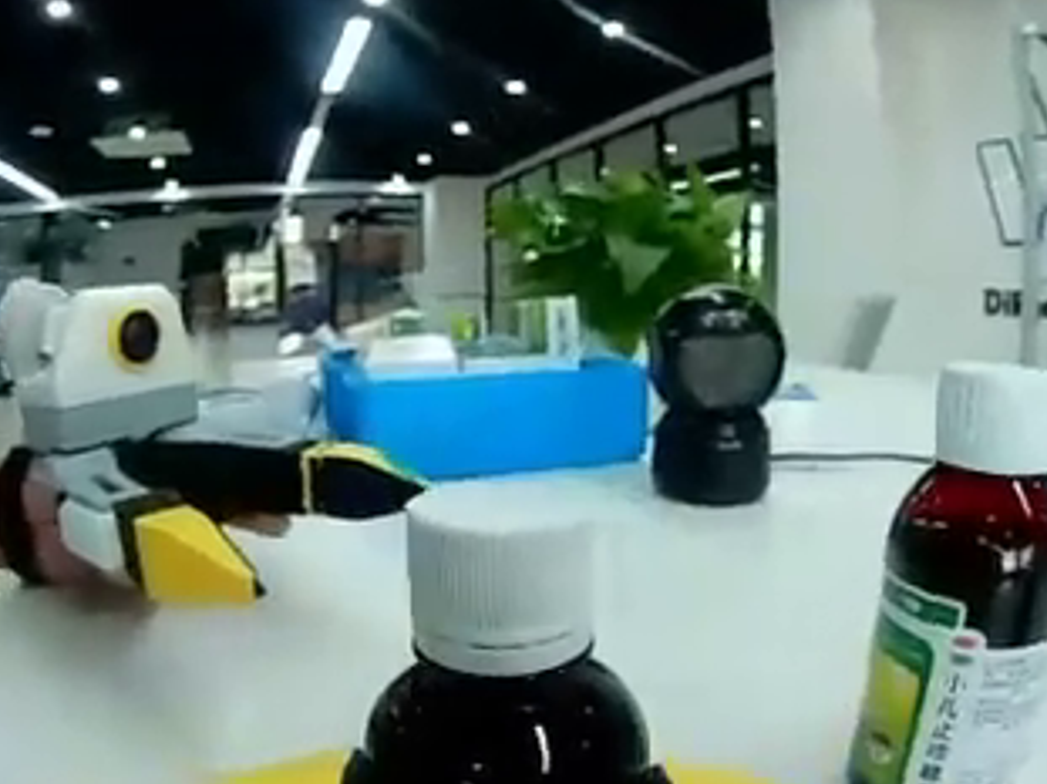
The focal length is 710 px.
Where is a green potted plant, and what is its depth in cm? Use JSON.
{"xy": [621, 247], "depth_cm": 77.7}
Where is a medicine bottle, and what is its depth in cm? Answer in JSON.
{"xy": [510, 745], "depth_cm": 8.8}
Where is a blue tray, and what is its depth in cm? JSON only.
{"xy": [456, 425], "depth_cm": 51.1}
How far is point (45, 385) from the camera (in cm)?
24.0
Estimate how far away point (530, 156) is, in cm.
607.5
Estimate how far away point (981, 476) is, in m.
0.133
